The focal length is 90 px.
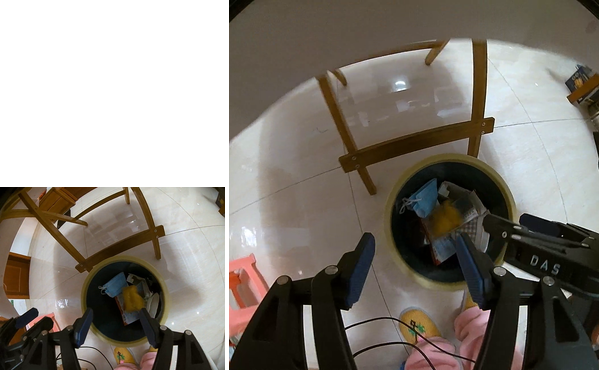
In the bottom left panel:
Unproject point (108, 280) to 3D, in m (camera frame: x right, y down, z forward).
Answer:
(-0.014, 0.007, 0.326)

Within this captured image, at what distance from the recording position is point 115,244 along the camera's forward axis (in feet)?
1.09

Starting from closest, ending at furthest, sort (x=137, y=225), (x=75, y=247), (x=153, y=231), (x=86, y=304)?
(x=86, y=304) → (x=153, y=231) → (x=137, y=225) → (x=75, y=247)

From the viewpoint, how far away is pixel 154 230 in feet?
0.93

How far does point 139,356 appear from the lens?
1.156 feet

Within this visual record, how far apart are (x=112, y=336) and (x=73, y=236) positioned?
0.80 meters

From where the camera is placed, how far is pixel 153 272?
188mm

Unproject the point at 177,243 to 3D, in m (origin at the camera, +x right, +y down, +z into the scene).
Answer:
(0.337, -0.189, 0.370)

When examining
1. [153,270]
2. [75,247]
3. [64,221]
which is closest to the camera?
[153,270]

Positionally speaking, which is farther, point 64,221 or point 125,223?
point 64,221

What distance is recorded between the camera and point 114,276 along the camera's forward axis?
1.070 feet

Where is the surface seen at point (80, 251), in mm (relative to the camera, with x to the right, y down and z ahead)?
(-238, -199, 634)

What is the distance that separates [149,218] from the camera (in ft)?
0.85

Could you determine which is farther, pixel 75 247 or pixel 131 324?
pixel 75 247

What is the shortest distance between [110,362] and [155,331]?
634mm

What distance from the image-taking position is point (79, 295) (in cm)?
59.4

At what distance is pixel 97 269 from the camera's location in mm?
249

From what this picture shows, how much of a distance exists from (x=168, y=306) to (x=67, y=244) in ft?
1.28

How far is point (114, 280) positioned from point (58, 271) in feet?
2.18

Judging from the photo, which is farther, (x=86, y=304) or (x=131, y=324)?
(x=131, y=324)

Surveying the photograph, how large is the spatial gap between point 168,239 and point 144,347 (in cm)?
59.2

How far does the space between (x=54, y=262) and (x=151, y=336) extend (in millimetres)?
992

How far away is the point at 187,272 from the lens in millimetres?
337
